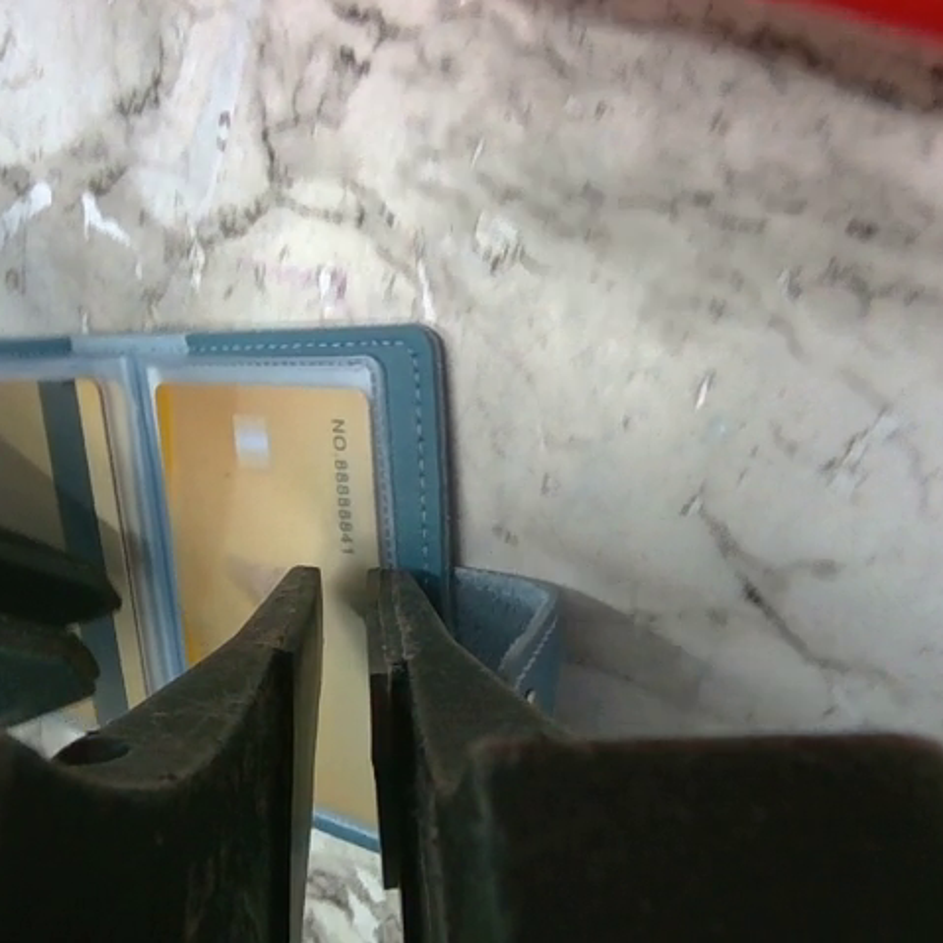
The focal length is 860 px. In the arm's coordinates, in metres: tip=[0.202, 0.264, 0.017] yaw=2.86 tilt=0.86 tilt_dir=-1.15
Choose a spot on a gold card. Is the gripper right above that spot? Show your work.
Gold card: pixel (268, 463)
Spot straight below the gripper: (384, 566)
Error right in the image: about -0.024 m
Error up in the image: about 0.017 m
Image right, in the arm's axes = (cos(yaw), sin(yaw)) = (cos(2.86), sin(2.86)) = (-0.961, 0.278)
Image up, in the arm's axes = (-sin(yaw), cos(yaw)) = (-0.278, -0.961)
Move = error right * image right + error up * image up = -0.024 * (-0.961, 0.278) + 0.017 * (-0.278, -0.961) = (0.018, -0.023) m
New position = tip + move = (0.202, 0.264) + (0.018, -0.023) = (0.220, 0.241) m
Distance to move = sqrt(0.018^2 + (-0.023)^2) = 0.029 m
Lined up (within 0.02 m)? 0.029 >= 0.02, so no
